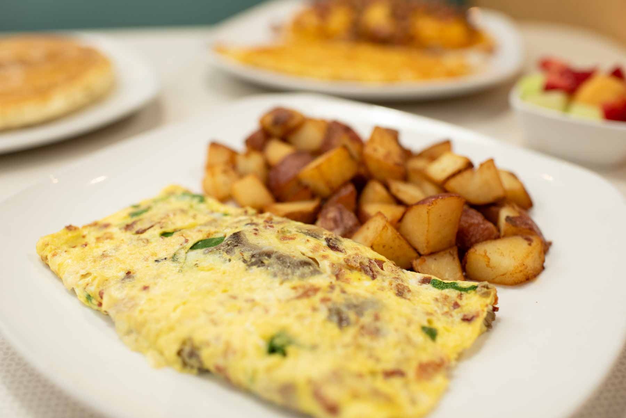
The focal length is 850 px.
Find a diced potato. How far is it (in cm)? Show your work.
Pixel: (505, 259)
Edges: (463, 266), (543, 255)
Span in pixels = sqrt((543 - 463)**2 + (266 - 255)**2) = 81 px
True span ~ 3.2 cm
Depth = focal length * true span / span in pixels = 850 * 3.2 / 81 = 33.6 cm
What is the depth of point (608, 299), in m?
0.313
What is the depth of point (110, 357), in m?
0.291
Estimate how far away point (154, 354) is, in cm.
28.8
